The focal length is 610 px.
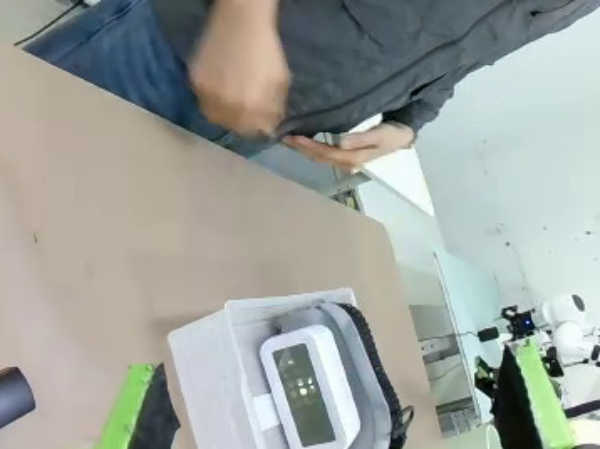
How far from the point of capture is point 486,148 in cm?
376.5

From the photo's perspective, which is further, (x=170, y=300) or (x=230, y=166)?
(x=230, y=166)

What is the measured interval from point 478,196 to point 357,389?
10.696 ft

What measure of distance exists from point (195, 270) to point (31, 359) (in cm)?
23.1

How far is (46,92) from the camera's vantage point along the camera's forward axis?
0.482 meters

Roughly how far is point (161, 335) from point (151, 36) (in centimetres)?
33.7

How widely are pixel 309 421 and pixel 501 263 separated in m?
3.175

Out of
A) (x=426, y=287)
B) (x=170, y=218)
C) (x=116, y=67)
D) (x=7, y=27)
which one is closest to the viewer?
(x=170, y=218)

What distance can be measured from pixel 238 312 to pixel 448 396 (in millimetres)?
1927

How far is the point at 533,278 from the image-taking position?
3439 millimetres

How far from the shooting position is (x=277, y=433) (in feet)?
2.042

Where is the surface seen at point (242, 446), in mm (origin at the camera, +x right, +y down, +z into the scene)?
(-47, 184, 478)

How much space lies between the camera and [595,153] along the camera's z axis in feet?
11.250

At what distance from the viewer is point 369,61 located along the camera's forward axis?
26.61 inches

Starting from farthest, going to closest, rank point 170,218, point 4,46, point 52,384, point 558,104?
1. point 558,104
2. point 170,218
3. point 4,46
4. point 52,384

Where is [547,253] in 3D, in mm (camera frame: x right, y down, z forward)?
(1476, 189, 3434)

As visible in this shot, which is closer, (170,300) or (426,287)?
(170,300)

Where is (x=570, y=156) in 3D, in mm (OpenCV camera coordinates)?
(1679, -402, 3499)

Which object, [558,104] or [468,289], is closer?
[468,289]

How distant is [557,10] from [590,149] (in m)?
3.150

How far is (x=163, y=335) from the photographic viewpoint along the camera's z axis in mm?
523

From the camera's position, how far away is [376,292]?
1030mm

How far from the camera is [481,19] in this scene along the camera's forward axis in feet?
2.172
